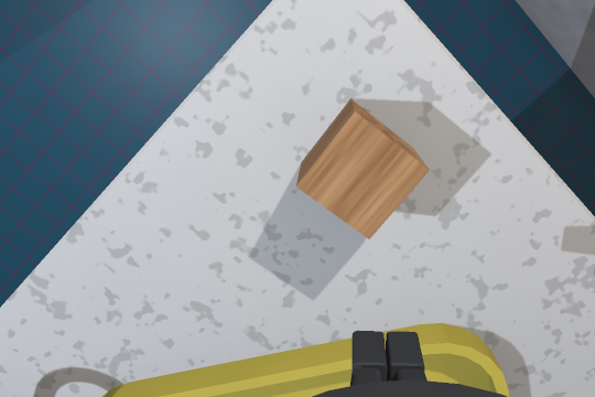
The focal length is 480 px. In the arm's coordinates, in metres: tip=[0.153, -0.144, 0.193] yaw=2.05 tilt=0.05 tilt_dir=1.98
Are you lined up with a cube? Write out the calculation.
Cube: pixel (360, 170)
Where the gripper would land: (360, 212)
Offset right in the picture: about -0.003 m
Offset up in the picture: about 0.035 m
Picture right, in the arm's axes = (cos(yaw), sin(yaw)) = (cos(2.05), sin(2.05)) = (-0.461, 0.887)
Picture up, in the arm's axes = (-sin(yaw), cos(yaw)) = (-0.887, -0.461)
Move = offset right * picture right + offset up * picture up = -0.003 * (-0.461, 0.887) + 0.035 * (-0.887, -0.461) = (-0.030, -0.019) m
Target = tip + move = (0.153, -0.144) + (-0.030, -0.019) = (0.123, -0.163) m
Distance to move = sqrt((-0.030)^2 + (-0.019)^2) = 0.036 m
Lined up (within 0.02 m)? 0.036 >= 0.02, so no
